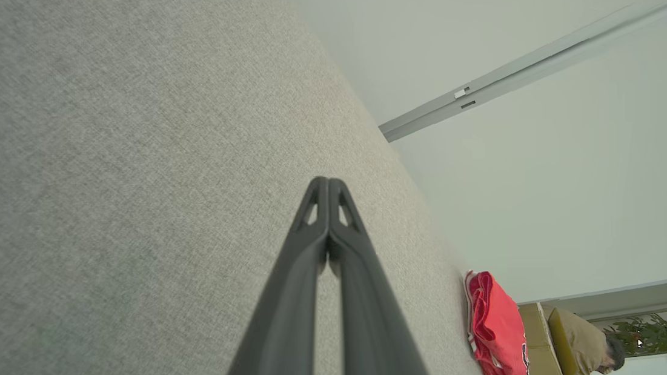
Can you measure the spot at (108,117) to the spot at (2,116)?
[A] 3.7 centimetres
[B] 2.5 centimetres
A
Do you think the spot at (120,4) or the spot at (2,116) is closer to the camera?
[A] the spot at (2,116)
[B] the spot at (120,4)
A
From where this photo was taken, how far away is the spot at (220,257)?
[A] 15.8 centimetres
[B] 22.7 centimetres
A
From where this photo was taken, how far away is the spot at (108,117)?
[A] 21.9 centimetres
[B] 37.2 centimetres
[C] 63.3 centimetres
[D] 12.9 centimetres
D
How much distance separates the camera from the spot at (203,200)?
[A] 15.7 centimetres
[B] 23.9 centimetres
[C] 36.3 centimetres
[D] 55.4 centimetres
A
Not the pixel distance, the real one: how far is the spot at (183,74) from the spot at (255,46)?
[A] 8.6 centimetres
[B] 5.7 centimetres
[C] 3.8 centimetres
A
